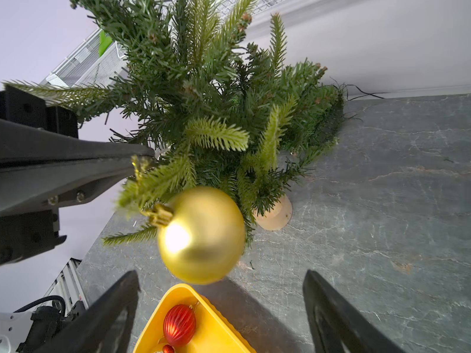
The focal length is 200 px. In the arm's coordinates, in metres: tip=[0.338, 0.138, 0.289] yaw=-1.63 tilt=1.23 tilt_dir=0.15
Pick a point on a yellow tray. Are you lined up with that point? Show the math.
Yellow tray: pixel (216, 337)
Spot straight below the gripper: (321, 330)
Error right in the picture ≈ -0.170 m
Error up in the picture ≈ -0.005 m
Picture right, in the arm's axes = (cos(yaw), sin(yaw)) = (cos(-1.63), sin(-1.63)) = (-0.059, -0.998)
Picture up, in the arm's axes = (-sin(yaw), cos(yaw)) = (0.998, -0.059)
Move = error right * picture right + error up * picture up = -0.170 * (-0.059, -0.998) + (-0.005) * (0.998, -0.059) = (0.005, 0.170) m
Target = tip + move = (0.338, 0.138) + (0.005, 0.170) = (0.343, 0.308) m
Distance to move = sqrt(0.005^2 + 0.170^2) = 0.170 m
Lined up (within 0.02 m)? 0.170 >= 0.02, so no
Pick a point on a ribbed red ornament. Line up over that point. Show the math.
Ribbed red ornament: pixel (179, 325)
Spot straight below the gripper: (321, 330)
Error right in the picture ≈ -0.216 m
Error up in the picture ≈ 0.008 m
Picture right, in the arm's axes = (cos(yaw), sin(yaw)) = (cos(-1.63), sin(-1.63)) = (-0.059, -0.998)
Picture up, in the arm's axes = (-sin(yaw), cos(yaw)) = (0.998, -0.059)
Move = error right * picture right + error up * picture up = -0.216 * (-0.059, -0.998) + 0.008 * (0.998, -0.059) = (0.021, 0.215) m
Target = tip + move = (0.338, 0.138) + (0.021, 0.215) = (0.359, 0.353) m
Distance to move = sqrt(0.021^2 + 0.215^2) = 0.216 m
Lined up before moving (within 0.02 m)? 0.216 >= 0.02, so no
